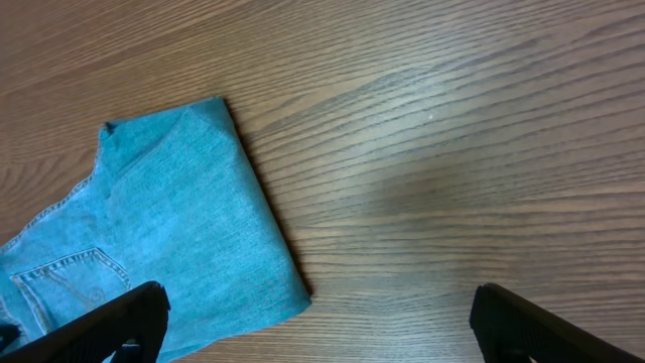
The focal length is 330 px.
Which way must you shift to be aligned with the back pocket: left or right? Left.
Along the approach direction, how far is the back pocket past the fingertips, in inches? Roughly 8.9 inches.
